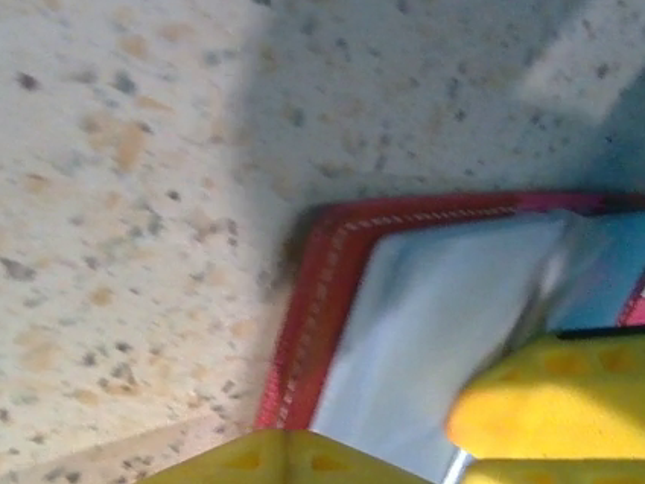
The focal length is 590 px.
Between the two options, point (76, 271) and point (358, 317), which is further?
point (358, 317)

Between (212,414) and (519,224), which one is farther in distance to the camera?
(519,224)

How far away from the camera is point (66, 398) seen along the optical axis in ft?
0.25

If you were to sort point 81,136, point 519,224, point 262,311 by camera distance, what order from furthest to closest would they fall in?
point 519,224 > point 262,311 > point 81,136

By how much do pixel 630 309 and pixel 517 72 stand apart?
13.8cm

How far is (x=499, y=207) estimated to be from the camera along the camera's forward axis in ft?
0.41

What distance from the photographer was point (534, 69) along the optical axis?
0.11 metres

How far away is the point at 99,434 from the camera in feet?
0.28

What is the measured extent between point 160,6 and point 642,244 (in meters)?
0.17

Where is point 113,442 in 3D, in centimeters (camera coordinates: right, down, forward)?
(-3.2, 3.0, 8.7)

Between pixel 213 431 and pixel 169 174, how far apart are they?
0.05 m

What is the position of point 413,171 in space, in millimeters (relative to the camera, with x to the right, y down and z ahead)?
(15, -12, 104)

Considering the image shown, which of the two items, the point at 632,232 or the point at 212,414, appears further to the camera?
the point at 632,232

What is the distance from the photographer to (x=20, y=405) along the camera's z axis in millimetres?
73

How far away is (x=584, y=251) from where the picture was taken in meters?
0.16

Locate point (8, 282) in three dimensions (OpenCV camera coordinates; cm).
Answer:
(-3.5, 0.5, 6.4)

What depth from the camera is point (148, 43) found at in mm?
62

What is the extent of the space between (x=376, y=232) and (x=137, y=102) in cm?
4.5

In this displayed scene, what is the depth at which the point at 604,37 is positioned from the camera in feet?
0.41

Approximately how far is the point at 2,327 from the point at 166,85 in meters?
0.03

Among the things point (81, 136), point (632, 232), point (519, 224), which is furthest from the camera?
point (632, 232)

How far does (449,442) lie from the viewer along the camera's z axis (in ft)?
0.52

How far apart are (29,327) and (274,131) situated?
0.04 metres
